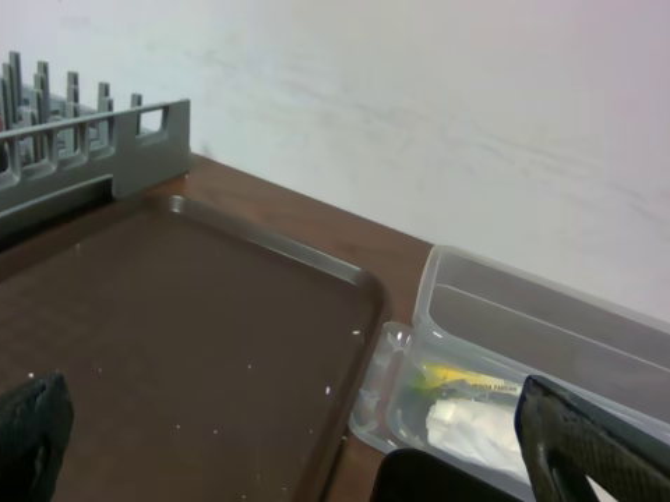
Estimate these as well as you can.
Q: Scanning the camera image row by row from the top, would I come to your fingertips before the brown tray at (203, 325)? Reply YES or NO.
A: NO.
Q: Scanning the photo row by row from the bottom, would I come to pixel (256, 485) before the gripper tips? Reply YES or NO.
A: YES.
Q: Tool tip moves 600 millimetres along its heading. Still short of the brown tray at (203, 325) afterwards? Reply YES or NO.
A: NO.
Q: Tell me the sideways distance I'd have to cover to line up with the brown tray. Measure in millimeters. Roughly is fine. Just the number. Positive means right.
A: -70
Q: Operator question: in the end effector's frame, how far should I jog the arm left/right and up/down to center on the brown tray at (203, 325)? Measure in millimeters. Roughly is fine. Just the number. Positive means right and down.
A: [-70, 137]
